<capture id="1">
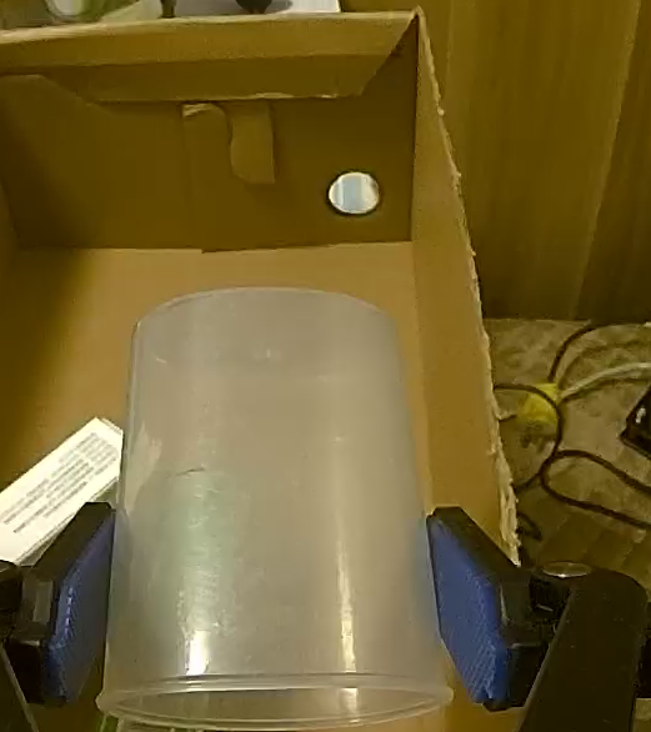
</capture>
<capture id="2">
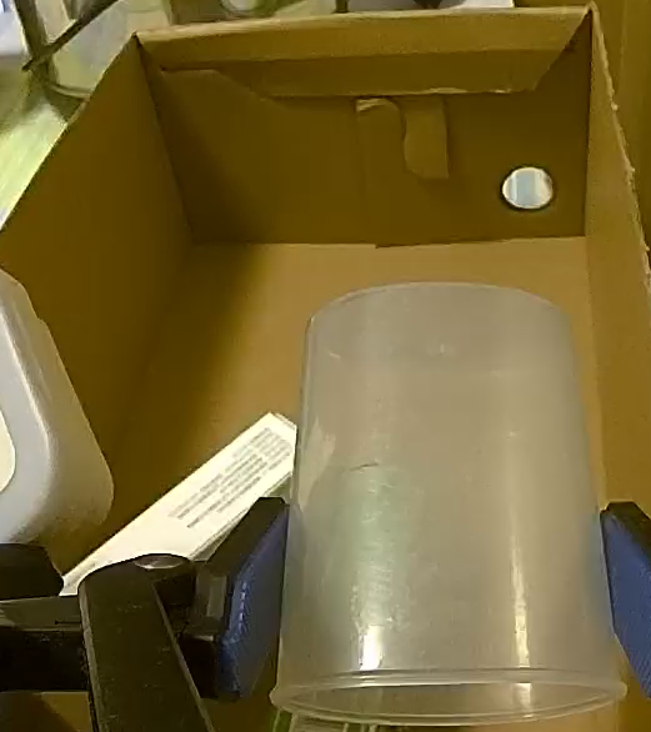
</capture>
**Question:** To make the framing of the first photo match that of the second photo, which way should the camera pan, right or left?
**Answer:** left

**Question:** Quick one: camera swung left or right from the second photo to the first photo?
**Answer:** right

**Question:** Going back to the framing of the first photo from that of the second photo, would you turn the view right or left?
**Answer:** right

